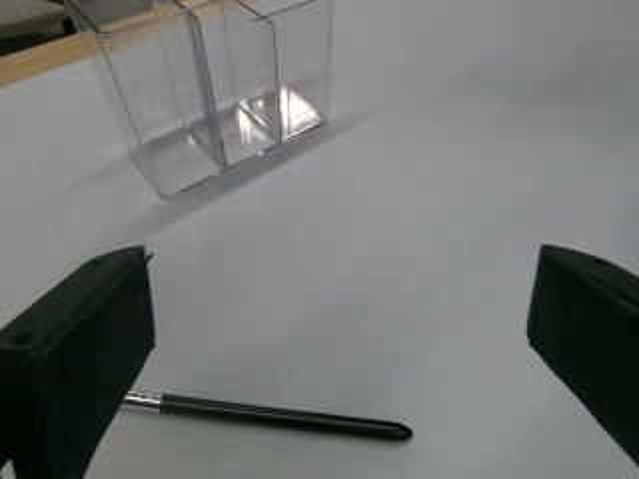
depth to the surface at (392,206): 25.3 centimetres
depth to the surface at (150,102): 20.7 centimetres
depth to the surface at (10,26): 143.9 centimetres
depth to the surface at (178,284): 21.7 centimetres
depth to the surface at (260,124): 26.2 centimetres
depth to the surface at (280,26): 22.5 centimetres
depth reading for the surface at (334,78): 33.6 centimetres
